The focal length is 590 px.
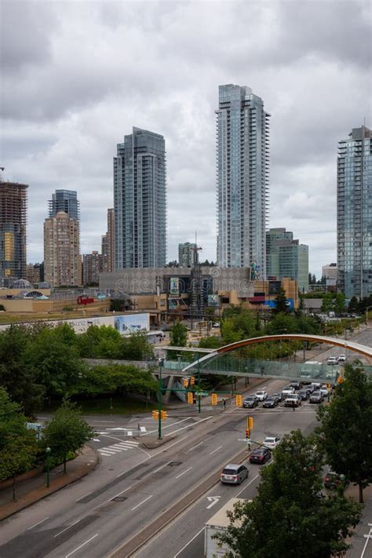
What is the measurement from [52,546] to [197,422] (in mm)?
27814

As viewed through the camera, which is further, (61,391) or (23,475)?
(61,391)

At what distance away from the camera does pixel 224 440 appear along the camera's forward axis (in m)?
47.5

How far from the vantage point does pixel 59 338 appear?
69500 millimetres

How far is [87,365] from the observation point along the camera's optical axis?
206 ft

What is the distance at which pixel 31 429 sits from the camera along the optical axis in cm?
3912

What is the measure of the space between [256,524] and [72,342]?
56.0 m

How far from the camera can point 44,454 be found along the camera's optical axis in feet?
133

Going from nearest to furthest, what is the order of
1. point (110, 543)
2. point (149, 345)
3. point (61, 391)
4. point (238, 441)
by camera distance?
point (110, 543)
point (238, 441)
point (61, 391)
point (149, 345)

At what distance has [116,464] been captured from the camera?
41.9 meters

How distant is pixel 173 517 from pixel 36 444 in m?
11.6

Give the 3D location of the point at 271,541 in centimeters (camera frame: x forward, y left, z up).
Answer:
(1992, -290, -886)

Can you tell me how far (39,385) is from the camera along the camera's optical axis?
46969 mm

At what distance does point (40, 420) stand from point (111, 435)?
326 inches

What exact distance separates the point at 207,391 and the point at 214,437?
700 inches

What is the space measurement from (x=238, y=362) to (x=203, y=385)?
328 inches

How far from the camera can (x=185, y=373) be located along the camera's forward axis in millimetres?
63031

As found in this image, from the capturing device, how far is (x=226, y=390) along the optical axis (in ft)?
233

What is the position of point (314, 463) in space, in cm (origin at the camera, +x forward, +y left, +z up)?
(2273, -495, -711)

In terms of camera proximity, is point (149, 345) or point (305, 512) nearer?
point (305, 512)

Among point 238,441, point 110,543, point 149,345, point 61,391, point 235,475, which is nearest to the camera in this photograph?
point 110,543

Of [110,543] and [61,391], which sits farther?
[61,391]

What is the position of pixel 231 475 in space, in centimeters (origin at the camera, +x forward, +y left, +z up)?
(3634, -278, -1209)
